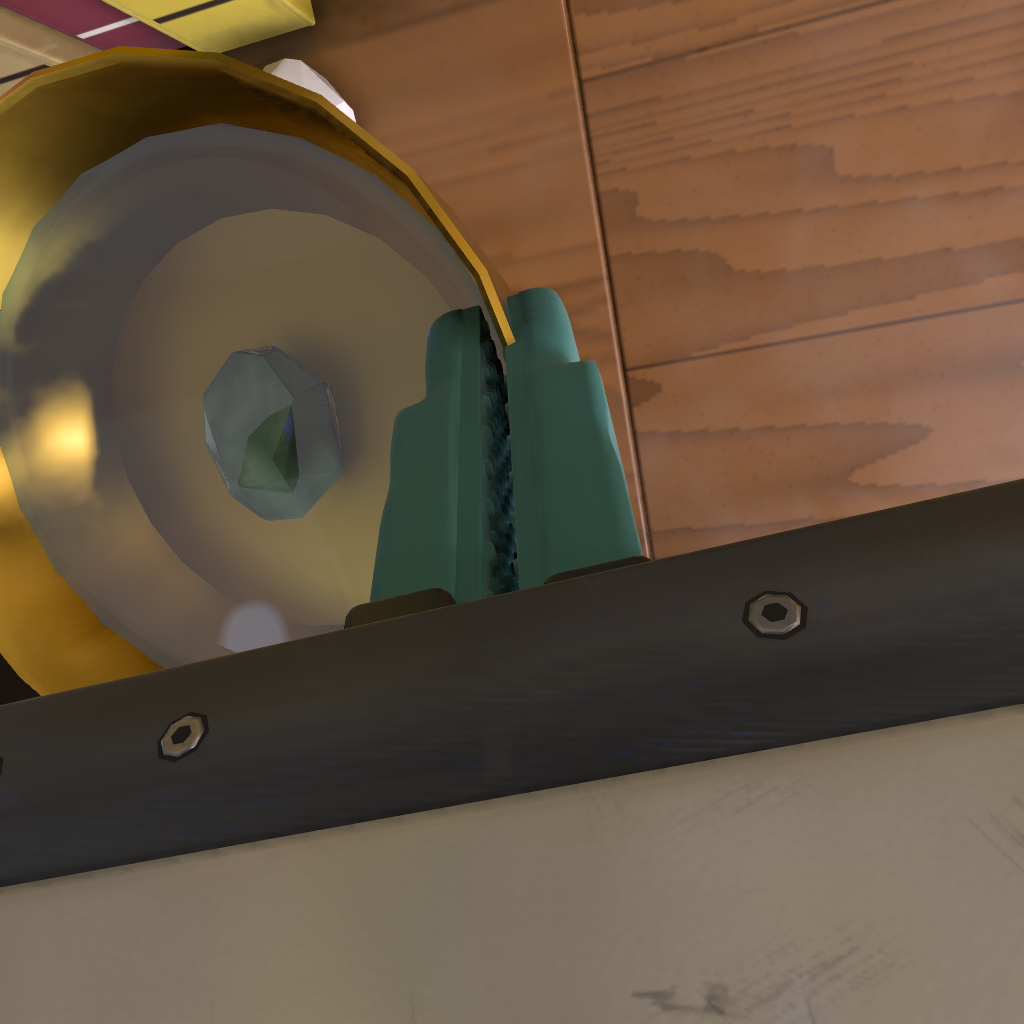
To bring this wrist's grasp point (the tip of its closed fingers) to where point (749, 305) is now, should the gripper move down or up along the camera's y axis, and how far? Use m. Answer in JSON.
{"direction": "up", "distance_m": 0.034}

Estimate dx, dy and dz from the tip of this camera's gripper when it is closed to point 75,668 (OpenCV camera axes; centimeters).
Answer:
(-10.5, 7.0, 4.1)

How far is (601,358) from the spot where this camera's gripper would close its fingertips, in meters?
0.120

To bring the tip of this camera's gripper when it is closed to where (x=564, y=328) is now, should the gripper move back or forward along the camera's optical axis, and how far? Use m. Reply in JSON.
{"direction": "back", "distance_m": 0.020}

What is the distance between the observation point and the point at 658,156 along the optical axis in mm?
244

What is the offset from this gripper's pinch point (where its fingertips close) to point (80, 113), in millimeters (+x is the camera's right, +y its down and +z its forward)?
(-82, -45, 1)

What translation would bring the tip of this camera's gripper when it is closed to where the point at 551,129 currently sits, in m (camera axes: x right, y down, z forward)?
(0.014, -0.090, 0.098)

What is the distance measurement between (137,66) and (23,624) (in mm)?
129

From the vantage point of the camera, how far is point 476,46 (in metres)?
0.246

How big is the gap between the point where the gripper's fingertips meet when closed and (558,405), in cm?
4.3

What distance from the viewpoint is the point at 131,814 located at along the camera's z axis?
6.3 centimetres

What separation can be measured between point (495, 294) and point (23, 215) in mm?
116

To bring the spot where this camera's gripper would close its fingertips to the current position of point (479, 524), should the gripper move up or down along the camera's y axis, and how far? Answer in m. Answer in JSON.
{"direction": "down", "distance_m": 0.033}

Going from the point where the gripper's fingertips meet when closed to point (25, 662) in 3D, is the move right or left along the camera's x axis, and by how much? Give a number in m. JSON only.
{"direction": "left", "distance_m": 0.114}

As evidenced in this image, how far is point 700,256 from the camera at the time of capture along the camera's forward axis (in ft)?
0.817

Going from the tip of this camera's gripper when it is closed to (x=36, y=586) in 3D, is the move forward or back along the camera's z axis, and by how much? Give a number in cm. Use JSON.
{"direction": "forward", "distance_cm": 4.5}

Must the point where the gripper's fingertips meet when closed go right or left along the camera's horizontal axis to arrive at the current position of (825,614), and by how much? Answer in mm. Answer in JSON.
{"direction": "right", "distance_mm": 25}

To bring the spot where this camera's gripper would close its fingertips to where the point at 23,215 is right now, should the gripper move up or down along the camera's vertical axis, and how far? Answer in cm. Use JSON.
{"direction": "up", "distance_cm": 3.3}

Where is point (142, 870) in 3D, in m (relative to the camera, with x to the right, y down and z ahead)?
(-0.028, 0.027, 0.058)

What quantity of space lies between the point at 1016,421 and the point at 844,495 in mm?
55
